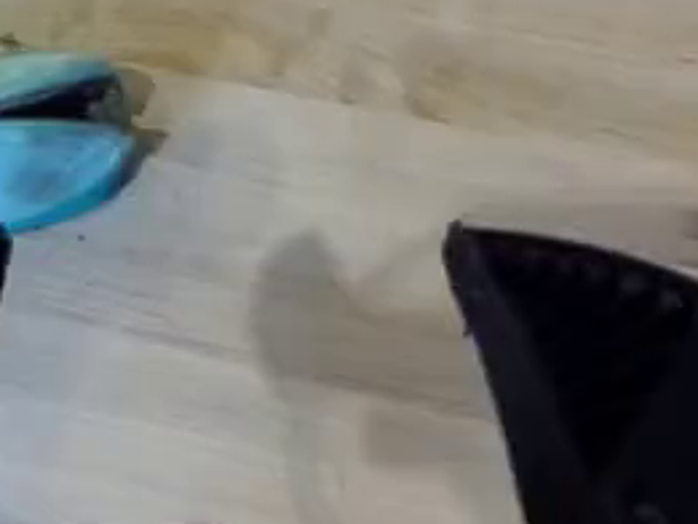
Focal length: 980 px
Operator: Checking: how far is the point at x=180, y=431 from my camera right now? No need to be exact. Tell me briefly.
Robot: The z-distance from the camera to the point at x=180, y=431 is 0.49 m.
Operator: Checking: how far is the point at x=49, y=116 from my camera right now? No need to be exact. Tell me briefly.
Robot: The z-distance from the camera to the point at x=49, y=116 is 0.42 m.
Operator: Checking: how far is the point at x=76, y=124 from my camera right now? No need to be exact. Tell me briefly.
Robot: The z-distance from the camera to the point at x=76, y=124 is 0.42 m.
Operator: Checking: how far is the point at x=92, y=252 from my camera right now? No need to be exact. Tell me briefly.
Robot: The z-distance from the camera to the point at x=92, y=252 is 0.49 m.
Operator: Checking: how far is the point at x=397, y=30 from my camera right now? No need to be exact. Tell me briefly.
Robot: The z-distance from the camera to the point at x=397, y=30 is 0.49 m.
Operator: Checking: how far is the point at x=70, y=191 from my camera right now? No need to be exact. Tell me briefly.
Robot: The z-distance from the camera to the point at x=70, y=191 is 0.46 m.
